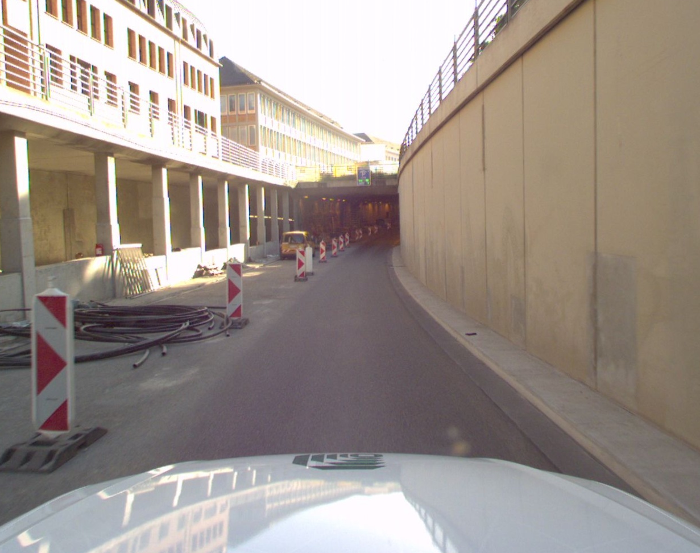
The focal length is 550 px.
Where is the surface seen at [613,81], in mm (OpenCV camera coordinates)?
(2252, -1662, 4729)

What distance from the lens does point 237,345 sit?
27.6 feet

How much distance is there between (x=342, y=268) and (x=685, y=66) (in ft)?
76.5

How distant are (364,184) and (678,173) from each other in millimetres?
41263

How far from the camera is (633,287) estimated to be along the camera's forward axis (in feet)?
15.1

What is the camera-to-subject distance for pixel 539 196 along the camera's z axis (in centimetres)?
658

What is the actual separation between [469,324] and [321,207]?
50.6 metres

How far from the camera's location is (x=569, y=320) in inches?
234

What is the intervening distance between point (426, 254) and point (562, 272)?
36.9ft

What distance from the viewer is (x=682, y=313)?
4.00 meters

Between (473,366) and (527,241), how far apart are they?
5.60 ft

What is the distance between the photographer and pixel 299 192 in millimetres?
46827

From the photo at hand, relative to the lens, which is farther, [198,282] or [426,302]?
[198,282]

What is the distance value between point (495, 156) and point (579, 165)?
3022mm

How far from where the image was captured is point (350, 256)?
119ft

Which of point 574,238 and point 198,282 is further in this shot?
point 198,282

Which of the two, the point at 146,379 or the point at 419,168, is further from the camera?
the point at 419,168

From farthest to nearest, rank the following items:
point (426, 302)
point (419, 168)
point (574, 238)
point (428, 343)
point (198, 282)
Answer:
point (198, 282)
point (419, 168)
point (426, 302)
point (428, 343)
point (574, 238)

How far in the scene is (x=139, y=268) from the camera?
16.2 metres

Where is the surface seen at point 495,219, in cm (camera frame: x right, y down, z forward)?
(224, -88, 858)

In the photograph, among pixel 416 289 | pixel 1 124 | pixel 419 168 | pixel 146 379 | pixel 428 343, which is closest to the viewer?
pixel 146 379

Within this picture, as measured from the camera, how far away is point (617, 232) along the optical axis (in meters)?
4.84

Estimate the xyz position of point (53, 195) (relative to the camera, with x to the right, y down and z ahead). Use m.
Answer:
(-11.24, -3.04, 20.28)
